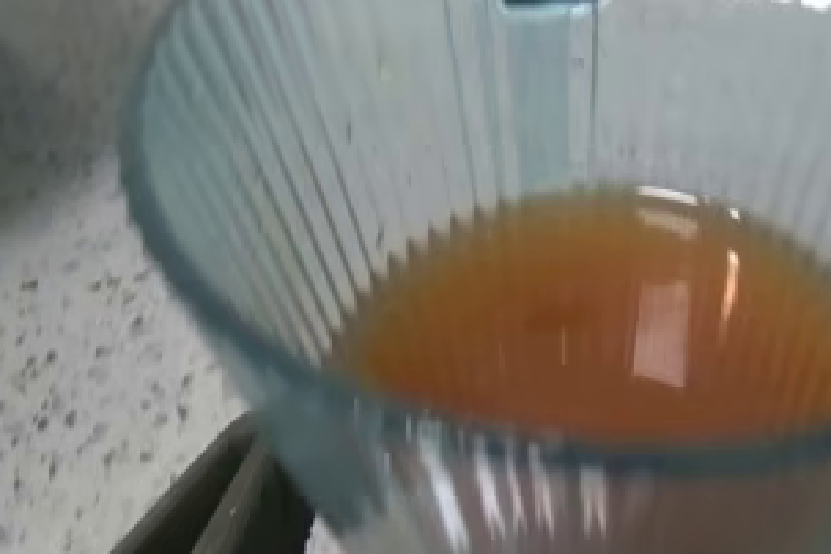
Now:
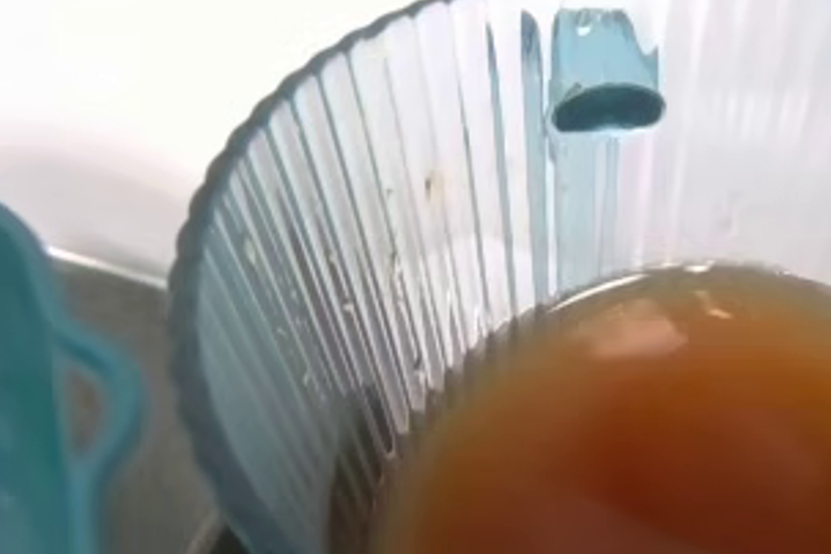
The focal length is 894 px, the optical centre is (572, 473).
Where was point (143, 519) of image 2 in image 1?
[38, 40]
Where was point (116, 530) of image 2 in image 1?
[6, 48]
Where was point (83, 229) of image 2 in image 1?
out of view
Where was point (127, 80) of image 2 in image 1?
out of view
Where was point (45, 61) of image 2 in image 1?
out of view
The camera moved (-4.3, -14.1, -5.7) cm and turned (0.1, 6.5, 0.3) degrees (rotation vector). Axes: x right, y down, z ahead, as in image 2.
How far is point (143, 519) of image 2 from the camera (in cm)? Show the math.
Same point in image 1: (38, 40)
Lens distortion: small
Without the rotation = (38, 40) rotated by (-0.1, -6.5, -0.3) degrees = (-112, 11)
Parallax in y = 11 - 519 = -508 px
Pixels from centre = 11 - 473 = -462 px
Depth = (focal length * move down - pixels from centre * move ahead) / parallax = (894 * (-14.1) - (-462) * (-5.7)) / (-508) = (-12605.4 - 2633.4) / (-508) = -15238.8 / (-508) = 30.0 cm
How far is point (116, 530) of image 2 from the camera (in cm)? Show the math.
Same point in image 1: (6, 48)
Lens distortion: too large to triangulate
Depth ≈ 29.3 cm
